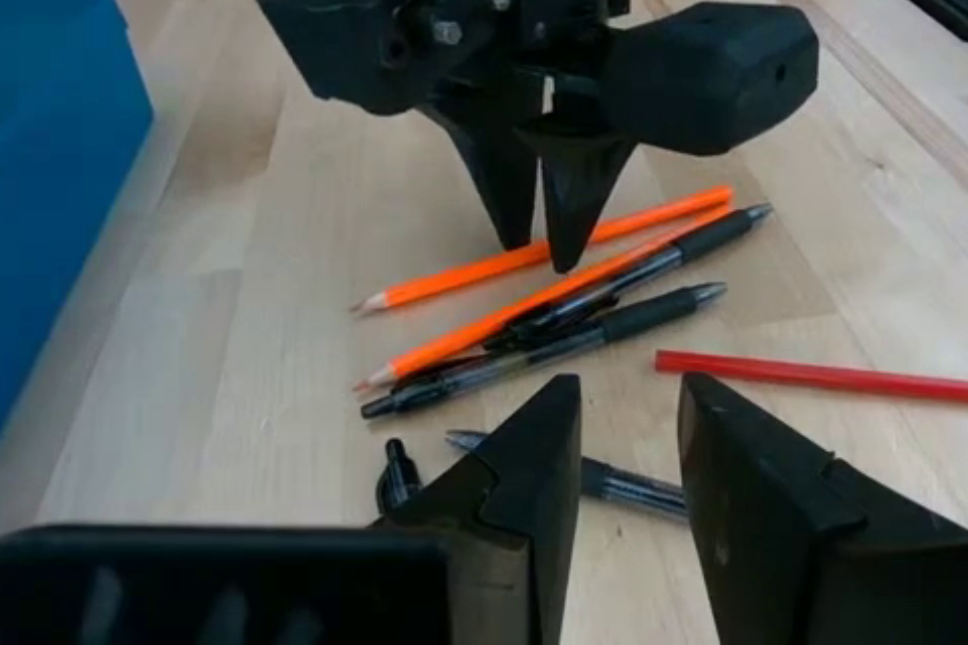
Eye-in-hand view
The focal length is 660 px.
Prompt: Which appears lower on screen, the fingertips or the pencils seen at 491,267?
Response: the fingertips

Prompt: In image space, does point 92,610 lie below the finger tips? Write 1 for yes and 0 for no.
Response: 1

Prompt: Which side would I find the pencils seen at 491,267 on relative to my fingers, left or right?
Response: left

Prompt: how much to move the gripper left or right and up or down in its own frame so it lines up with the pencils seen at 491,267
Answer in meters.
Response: left: 0.044 m; down: 0.028 m

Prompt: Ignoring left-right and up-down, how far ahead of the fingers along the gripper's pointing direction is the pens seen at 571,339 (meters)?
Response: 0.121 m

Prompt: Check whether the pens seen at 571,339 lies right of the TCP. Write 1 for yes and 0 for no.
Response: 0

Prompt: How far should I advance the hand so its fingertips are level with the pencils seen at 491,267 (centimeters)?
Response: 15.9 cm

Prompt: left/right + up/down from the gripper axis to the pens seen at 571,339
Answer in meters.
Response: left: 0.011 m; down: 0.043 m

